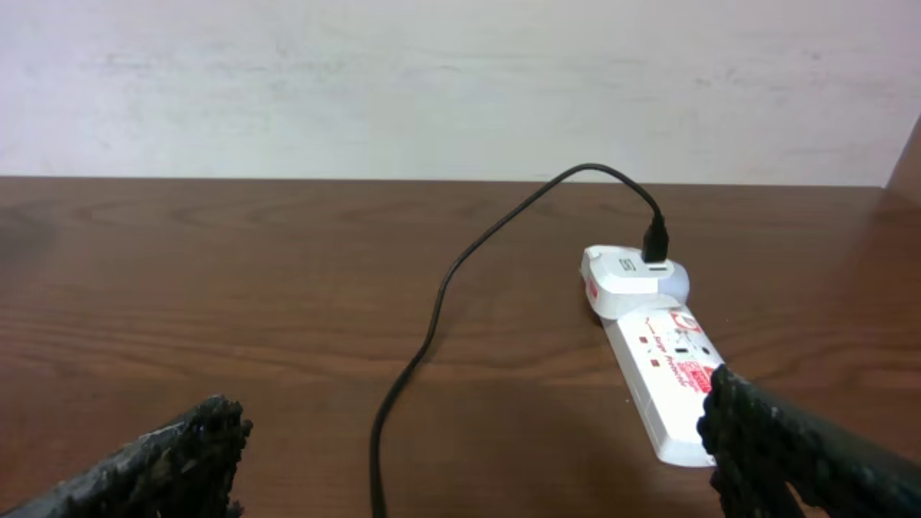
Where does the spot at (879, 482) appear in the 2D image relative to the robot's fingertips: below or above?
below
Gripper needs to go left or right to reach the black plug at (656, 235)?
right
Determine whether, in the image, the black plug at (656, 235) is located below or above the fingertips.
above
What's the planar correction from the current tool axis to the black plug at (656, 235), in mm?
right 145 millimetres, then down 56 millimetres
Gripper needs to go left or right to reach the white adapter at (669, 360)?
right
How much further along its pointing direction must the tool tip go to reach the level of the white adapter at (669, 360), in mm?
180 millimetres
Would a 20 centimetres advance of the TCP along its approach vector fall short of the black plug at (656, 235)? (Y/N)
Y
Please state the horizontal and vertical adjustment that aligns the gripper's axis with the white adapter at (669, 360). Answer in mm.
right 140 millimetres, then down 118 millimetres
